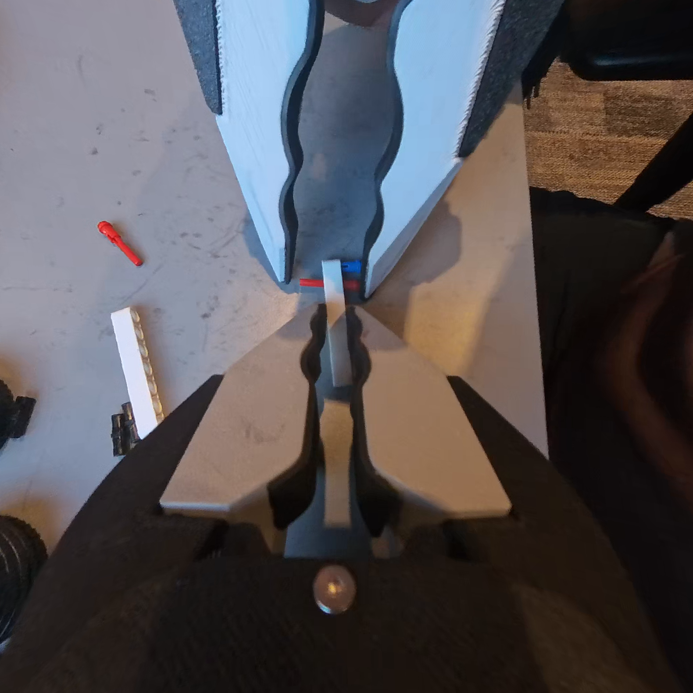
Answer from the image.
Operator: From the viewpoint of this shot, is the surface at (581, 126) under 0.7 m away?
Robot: no
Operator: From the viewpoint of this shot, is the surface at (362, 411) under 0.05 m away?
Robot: no
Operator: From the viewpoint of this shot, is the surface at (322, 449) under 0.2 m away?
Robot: yes
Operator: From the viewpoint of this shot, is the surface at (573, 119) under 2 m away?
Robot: yes
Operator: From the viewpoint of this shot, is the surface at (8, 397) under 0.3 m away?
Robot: yes
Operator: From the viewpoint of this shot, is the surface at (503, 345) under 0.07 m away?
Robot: no
